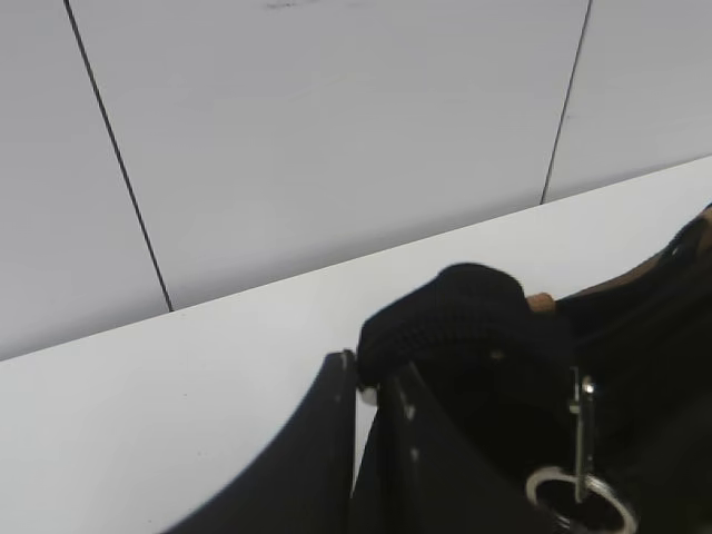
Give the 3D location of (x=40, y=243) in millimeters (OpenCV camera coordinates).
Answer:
(-231, -4, 404)

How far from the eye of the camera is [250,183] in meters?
0.443

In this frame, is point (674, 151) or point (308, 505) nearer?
point (308, 505)

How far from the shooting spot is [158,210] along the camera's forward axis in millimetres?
426

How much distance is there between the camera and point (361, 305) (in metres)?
0.465

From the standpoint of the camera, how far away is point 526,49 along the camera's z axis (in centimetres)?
47.1

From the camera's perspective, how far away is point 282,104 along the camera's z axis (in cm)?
41.3

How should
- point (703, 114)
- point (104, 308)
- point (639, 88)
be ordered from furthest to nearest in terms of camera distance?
point (703, 114) > point (639, 88) > point (104, 308)

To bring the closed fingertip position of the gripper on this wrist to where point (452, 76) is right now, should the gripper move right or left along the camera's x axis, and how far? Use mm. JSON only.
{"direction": "right", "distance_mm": 78}

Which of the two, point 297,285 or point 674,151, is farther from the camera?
point 674,151

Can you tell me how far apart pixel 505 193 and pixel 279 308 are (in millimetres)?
269

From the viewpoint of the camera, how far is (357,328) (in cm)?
44.6

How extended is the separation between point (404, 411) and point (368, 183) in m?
0.409

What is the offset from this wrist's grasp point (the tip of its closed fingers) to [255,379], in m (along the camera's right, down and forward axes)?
(-0.077, 0.066, 0.286)

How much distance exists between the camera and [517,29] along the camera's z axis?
45.6 cm

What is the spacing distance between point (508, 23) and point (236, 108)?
0.760 feet

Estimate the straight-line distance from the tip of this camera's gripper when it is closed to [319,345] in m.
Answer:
0.315

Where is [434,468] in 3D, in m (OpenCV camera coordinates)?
(0.011, 0.030, 0.075)

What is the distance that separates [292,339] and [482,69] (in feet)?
0.906

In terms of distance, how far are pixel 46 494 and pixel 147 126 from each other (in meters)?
0.246

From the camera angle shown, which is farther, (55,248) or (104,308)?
(104,308)

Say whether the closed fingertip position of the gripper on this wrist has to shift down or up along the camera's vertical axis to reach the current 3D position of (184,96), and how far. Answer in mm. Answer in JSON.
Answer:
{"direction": "up", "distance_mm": 137}

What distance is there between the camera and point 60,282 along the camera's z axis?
1.410ft

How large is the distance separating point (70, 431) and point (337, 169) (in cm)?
27.8

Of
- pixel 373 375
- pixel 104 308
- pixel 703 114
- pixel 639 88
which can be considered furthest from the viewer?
pixel 703 114

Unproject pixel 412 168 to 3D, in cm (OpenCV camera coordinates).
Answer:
(5.2, -7.4, 50.2)

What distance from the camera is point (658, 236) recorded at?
0.535 metres
